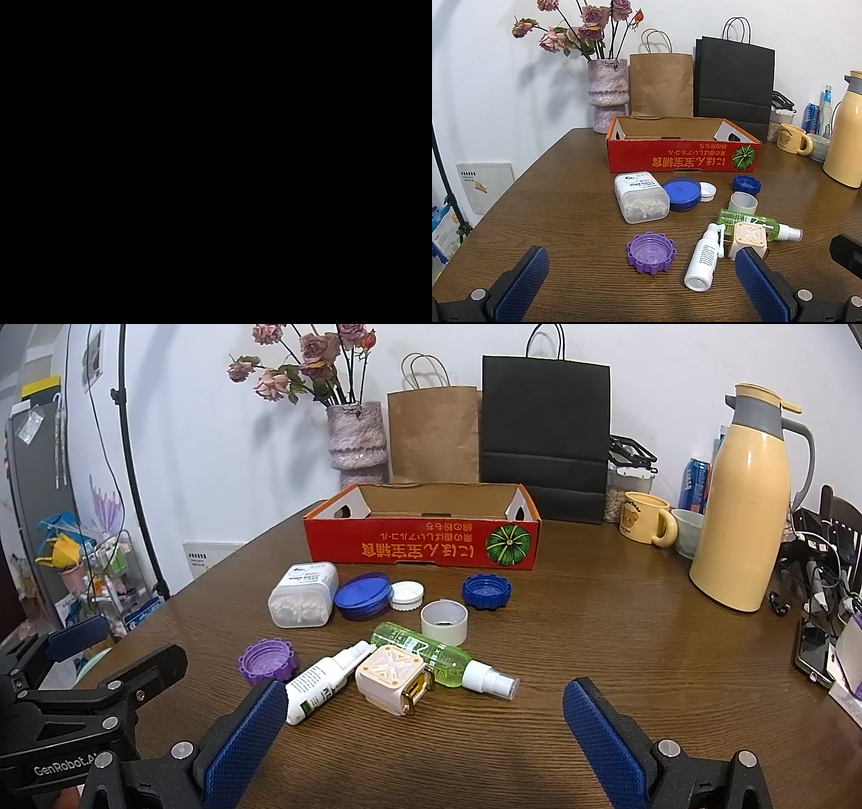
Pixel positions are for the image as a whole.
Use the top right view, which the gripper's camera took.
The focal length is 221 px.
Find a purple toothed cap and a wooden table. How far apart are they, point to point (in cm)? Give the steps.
Purple toothed cap: at (651, 252), depth ~ 23.8 cm
Wooden table: at (571, 189), depth ~ 38.5 cm
Difference in the image plane ~ 15.2 cm
Depth difference = 38.5 - 23.8 = 14.7 cm
Distance = sqrt(difference in the image plane**2 + depth difference**2) = sqrt(15.2**2 + 14.7**2) = 21.1 cm
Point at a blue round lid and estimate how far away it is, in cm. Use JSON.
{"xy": [681, 194], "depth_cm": 32.5}
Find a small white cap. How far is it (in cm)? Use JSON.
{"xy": [707, 192], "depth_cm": 34.7}
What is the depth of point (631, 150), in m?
0.413
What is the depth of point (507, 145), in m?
0.827
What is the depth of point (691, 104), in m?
0.660
